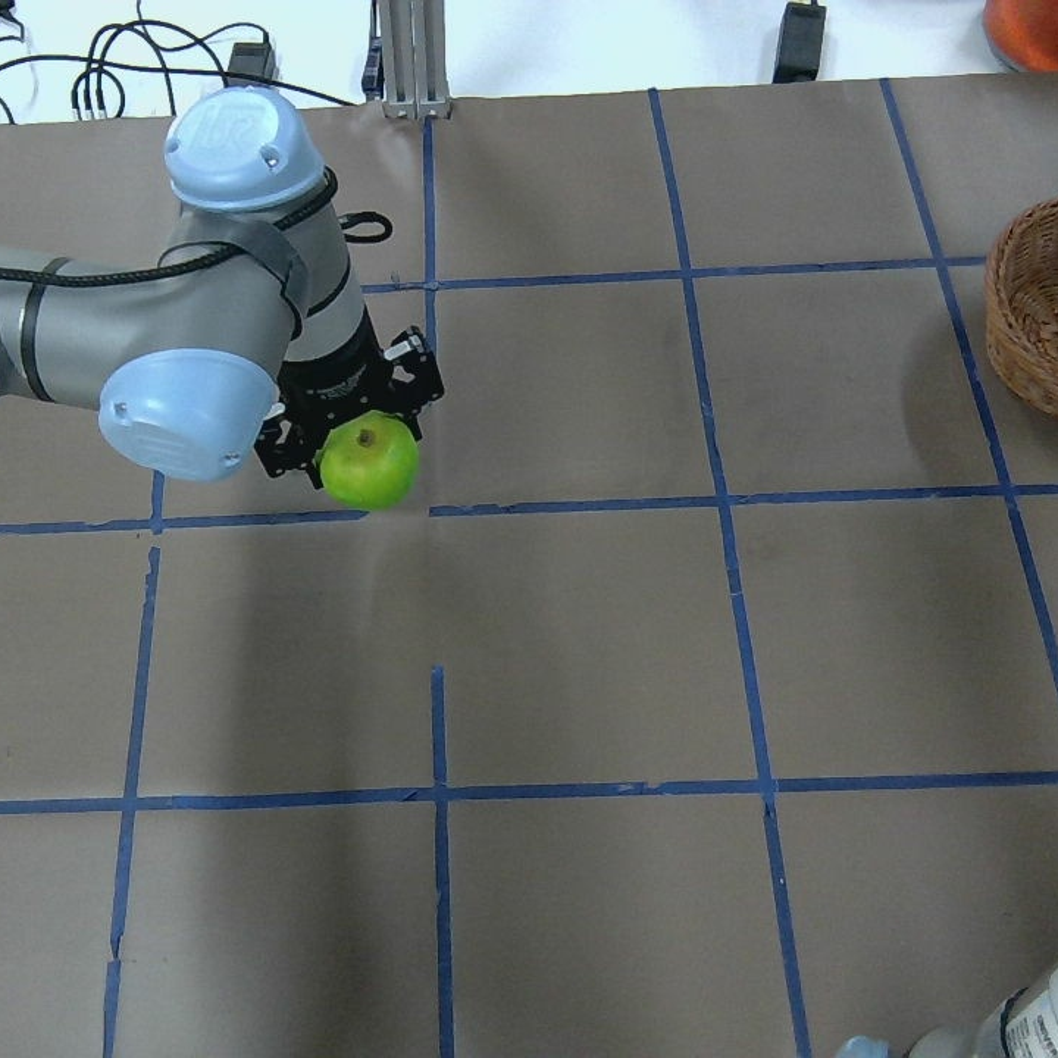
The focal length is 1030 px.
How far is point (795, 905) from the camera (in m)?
0.742
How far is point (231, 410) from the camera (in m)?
0.485
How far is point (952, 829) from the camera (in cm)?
75.7
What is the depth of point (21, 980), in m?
0.747
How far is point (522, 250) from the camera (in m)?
0.992
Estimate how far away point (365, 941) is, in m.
0.744
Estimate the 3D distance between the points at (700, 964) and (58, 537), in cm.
61.9
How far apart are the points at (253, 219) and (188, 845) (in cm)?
48.4
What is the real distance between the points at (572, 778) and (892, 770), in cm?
24.0
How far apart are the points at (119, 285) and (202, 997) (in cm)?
51.4
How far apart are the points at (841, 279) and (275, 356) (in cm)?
65.6
